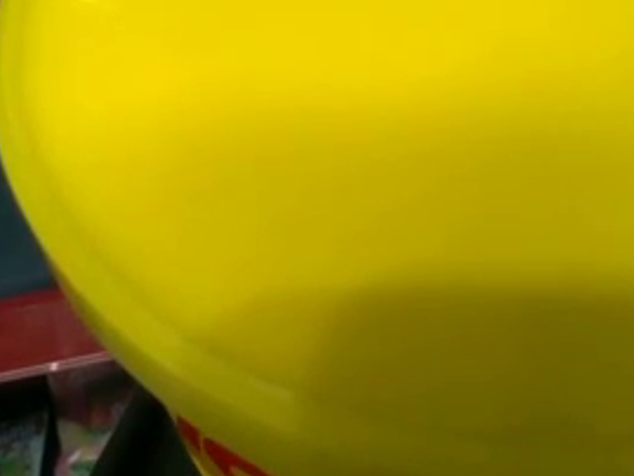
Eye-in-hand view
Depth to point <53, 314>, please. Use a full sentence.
The camera is separated from point <53, 314> by 345 mm.
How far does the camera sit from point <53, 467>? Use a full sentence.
Relative to the camera, point <53, 467> sits at a depth of 748 mm.
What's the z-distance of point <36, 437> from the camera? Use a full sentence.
The scene depth at point <36, 437> is 778 mm.
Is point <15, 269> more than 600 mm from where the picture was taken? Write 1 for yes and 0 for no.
0
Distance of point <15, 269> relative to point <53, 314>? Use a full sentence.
A straight line from point <53, 314> to point <15, 269> would be 34 mm long.
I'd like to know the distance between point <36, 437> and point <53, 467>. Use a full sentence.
Point <36, 437> and point <53, 467> sit about 46 mm from each other.
